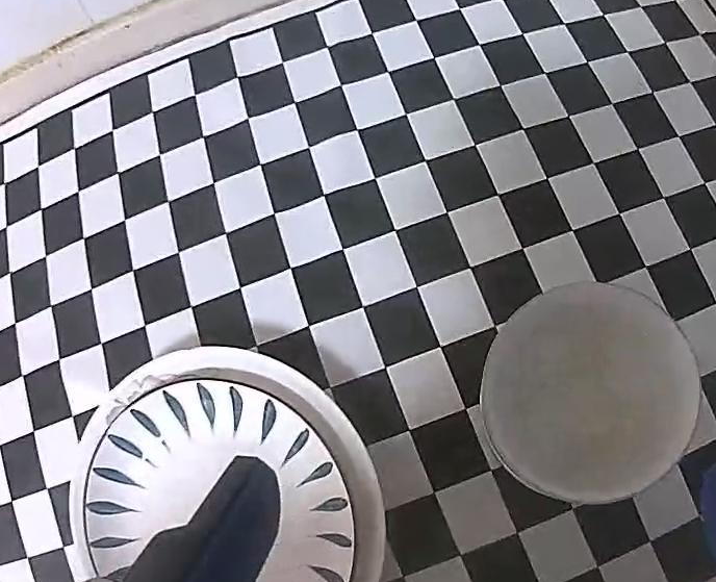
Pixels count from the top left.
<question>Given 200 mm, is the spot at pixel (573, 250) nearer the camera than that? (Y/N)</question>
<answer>N.</answer>
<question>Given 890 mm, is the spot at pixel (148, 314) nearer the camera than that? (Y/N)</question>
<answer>Y.</answer>
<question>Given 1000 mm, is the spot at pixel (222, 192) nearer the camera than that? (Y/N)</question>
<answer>Y.</answer>
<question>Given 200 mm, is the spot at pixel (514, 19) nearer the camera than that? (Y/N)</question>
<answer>N.</answer>
